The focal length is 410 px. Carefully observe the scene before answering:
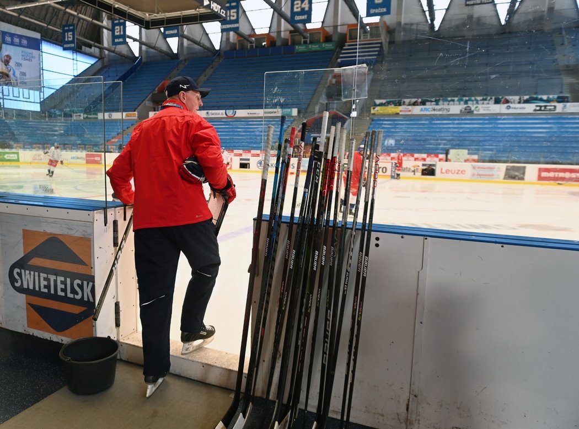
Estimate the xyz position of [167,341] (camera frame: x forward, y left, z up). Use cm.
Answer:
(168, 50, -52)

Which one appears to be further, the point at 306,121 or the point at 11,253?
the point at 11,253

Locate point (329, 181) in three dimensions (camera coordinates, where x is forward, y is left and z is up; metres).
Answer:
(1.49, -0.15, 0.12)

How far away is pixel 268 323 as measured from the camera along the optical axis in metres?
1.67

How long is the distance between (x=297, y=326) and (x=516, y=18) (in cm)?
137

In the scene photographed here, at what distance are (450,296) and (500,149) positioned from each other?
0.61 meters

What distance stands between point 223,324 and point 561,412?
1619 mm

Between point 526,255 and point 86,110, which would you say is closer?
point 526,255

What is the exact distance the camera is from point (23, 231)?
2086 mm

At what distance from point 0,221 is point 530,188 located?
3.04 meters

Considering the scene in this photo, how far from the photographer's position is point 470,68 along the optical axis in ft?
4.92

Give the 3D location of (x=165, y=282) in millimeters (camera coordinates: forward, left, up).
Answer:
(1592, 487, -265)

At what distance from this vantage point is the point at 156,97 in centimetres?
1964

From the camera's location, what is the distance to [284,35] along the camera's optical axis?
19422 millimetres

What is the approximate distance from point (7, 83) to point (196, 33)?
20230 mm

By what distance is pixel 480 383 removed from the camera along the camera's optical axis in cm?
142

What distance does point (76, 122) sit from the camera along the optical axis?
2.09 metres

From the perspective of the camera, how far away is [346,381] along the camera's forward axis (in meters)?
1.46

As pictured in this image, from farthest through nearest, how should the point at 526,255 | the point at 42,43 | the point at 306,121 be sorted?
the point at 42,43
the point at 306,121
the point at 526,255

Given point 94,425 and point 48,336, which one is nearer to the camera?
point 94,425

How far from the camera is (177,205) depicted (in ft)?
4.96

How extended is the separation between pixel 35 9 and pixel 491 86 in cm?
2114

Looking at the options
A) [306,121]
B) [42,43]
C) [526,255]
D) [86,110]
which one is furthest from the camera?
[42,43]
